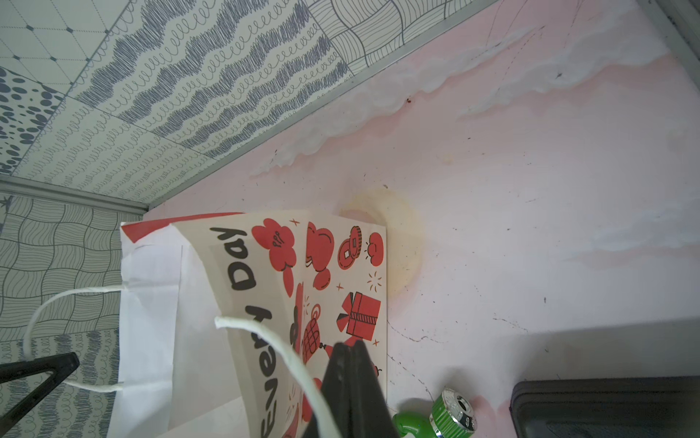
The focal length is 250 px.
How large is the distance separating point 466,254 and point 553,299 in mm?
88

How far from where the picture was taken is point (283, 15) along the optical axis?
34.8 centimetres

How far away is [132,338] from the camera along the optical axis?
0.176 meters

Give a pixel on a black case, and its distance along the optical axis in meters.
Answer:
[605,409], 0.175 meters

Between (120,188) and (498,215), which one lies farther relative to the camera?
(120,188)

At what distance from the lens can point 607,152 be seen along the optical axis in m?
0.248

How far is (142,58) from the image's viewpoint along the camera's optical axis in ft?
1.232

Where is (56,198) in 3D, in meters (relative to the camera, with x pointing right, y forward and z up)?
(-0.775, 0.651, 0.037)

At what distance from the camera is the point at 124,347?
0.586 ft

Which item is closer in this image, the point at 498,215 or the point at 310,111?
the point at 498,215

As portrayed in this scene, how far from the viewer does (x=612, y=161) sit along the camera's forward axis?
0.245 metres

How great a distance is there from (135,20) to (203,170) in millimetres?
374

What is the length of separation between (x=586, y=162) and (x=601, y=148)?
0.058 ft

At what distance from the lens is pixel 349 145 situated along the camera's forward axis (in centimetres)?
41.7

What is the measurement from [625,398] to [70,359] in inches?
18.38

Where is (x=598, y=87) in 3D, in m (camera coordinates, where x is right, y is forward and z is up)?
(0.270, 0.262, 0.126)

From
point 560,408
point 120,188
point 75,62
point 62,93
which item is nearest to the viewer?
point 560,408

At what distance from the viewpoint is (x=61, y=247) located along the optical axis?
0.643m
